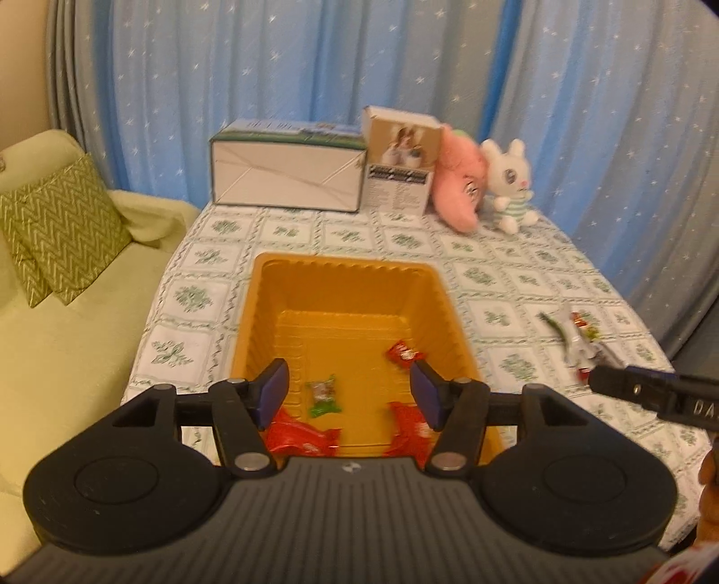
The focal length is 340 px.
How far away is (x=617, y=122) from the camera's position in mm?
654

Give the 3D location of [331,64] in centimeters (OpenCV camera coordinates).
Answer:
(-5.3, -59.8, 77.6)

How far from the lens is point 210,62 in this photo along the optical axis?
759 mm

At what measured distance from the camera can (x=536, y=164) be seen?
77.8 centimetres

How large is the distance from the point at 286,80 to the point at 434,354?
0.80m

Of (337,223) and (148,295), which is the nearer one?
(337,223)

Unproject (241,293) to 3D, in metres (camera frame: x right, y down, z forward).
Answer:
(-0.139, 0.012, 0.412)

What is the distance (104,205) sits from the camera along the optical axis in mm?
885

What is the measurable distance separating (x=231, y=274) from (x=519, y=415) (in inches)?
16.39

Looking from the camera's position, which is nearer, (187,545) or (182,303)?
(187,545)

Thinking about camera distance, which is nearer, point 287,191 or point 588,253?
point 287,191

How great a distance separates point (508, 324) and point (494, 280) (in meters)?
0.10

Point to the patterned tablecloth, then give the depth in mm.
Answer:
(494,288), 488 mm

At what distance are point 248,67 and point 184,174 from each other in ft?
1.50

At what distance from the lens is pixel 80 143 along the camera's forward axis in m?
0.91

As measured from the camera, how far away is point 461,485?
2.06 inches

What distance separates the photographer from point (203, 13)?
663 mm

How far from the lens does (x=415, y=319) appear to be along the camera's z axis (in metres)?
0.40
